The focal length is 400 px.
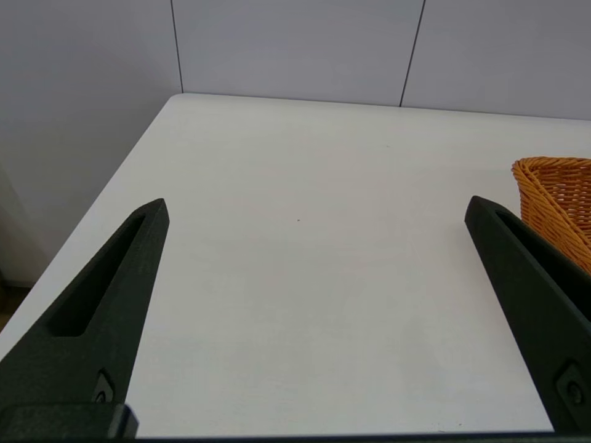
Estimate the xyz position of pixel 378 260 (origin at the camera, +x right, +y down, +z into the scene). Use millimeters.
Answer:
(86, 41, 412)

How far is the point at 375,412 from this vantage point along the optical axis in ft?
0.95

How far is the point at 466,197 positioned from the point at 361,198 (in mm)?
140

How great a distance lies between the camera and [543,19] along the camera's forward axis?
62.3 centimetres

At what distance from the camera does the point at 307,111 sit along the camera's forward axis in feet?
2.23

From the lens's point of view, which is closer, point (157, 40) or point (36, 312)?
point (36, 312)

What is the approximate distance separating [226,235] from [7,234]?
33.29 inches

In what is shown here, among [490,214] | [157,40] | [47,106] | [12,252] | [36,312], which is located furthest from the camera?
[12,252]

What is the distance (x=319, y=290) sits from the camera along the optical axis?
1.230 feet

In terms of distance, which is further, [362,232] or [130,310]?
[362,232]

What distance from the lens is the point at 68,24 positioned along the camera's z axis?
64.8 centimetres

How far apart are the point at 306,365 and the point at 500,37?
617 millimetres

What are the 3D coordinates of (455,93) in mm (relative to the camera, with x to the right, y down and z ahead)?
(282, -227, 703)

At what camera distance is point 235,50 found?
66.5cm

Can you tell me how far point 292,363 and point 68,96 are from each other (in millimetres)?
682

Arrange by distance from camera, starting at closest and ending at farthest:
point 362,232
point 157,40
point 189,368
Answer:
1. point 189,368
2. point 362,232
3. point 157,40

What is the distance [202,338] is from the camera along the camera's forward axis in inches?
12.86

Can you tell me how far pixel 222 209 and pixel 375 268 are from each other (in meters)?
0.19

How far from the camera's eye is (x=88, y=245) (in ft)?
1.31

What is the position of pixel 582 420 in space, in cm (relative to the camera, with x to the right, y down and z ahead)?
(5.5, 3.8, 7.5)

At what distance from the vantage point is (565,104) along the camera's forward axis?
712 millimetres

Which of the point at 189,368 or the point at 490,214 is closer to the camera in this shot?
the point at 490,214

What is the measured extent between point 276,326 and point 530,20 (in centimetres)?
62.7
